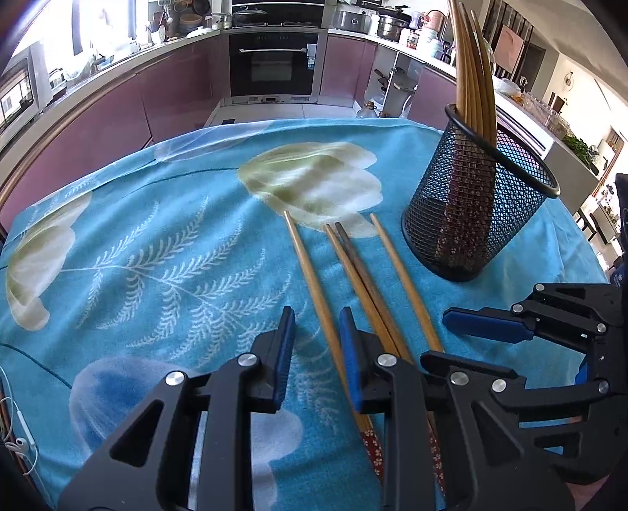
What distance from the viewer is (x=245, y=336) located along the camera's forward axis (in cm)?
12.0

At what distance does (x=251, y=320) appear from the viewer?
12.5 centimetres

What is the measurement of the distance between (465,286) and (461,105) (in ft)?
0.41

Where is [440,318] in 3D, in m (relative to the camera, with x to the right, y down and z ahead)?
(0.080, 0.042, 0.137)

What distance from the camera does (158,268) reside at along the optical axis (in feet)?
0.43

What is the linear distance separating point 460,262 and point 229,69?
2307 mm

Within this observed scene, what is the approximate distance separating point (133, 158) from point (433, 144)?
35.6 centimetres

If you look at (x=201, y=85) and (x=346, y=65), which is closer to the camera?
(x=201, y=85)

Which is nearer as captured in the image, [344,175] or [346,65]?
[344,175]

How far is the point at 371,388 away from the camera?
70 mm

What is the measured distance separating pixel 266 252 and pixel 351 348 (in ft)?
0.28

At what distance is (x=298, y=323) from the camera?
0.13 meters

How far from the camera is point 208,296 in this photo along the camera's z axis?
0.13 metres

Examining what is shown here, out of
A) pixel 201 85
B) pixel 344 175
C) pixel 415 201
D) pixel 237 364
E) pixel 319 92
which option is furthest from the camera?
pixel 319 92

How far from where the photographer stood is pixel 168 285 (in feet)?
0.42

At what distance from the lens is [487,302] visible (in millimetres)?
146

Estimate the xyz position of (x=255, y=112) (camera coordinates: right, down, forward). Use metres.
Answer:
(-0.528, -1.223, 1.796)
